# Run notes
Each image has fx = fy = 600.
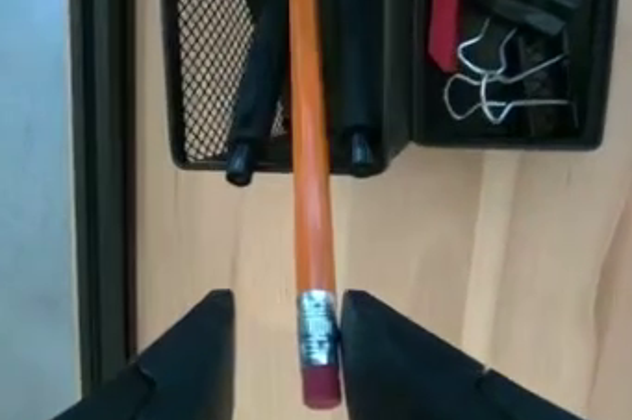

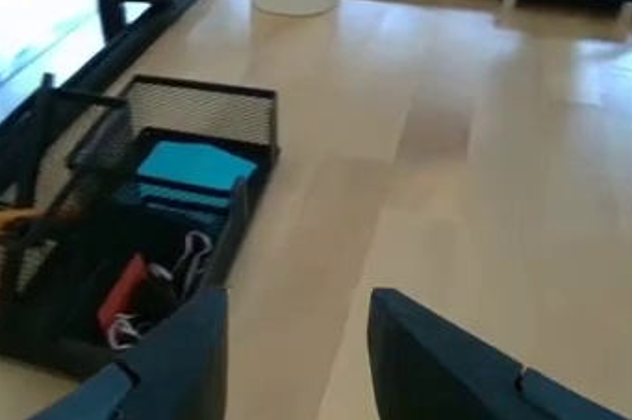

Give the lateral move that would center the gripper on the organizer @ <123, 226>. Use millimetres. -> left 74
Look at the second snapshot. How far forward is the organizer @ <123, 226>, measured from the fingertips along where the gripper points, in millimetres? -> 217
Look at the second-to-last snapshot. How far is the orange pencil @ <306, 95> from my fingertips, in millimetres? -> 43
